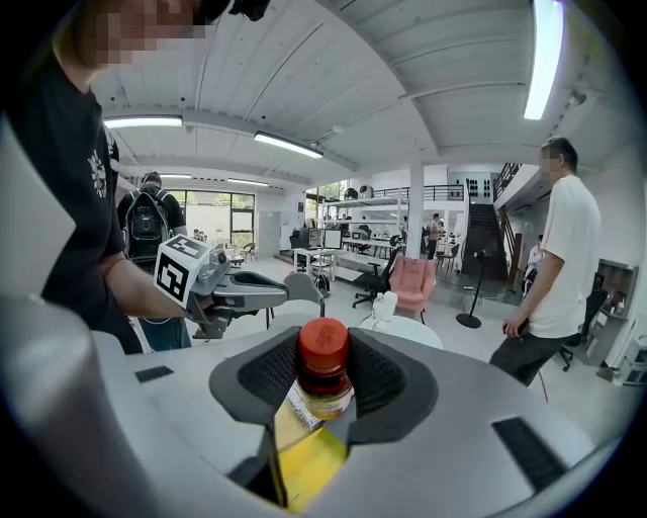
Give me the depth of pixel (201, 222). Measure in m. 4.84 m
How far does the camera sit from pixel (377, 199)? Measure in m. 2.76 m
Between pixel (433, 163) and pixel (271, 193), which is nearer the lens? pixel (433, 163)
